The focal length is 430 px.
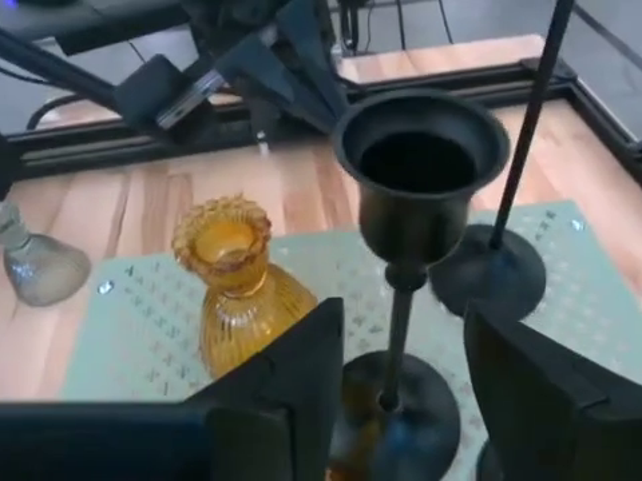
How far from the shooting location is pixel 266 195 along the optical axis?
1.661 ft

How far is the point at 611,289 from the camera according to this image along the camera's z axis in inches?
9.10

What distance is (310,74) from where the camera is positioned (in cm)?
24.2

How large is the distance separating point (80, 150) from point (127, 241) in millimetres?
170

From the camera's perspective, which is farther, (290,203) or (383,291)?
(290,203)

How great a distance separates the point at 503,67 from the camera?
0.598m

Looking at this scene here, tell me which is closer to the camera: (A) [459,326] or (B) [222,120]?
(A) [459,326]

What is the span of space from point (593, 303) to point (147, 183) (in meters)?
0.484

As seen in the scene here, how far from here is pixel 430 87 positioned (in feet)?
1.951

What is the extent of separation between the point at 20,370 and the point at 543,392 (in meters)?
0.456

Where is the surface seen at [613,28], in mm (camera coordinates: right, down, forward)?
(1737, -1264, 2403)

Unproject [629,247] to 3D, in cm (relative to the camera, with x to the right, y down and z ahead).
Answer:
(31.1, 0.7, 40.6)

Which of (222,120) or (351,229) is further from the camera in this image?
(222,120)

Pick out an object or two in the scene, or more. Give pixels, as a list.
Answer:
- black holder (407,201)

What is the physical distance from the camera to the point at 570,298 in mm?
232

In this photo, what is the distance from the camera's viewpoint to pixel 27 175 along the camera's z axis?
0.563m

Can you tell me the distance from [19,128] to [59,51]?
0.191 meters

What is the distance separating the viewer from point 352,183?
503mm
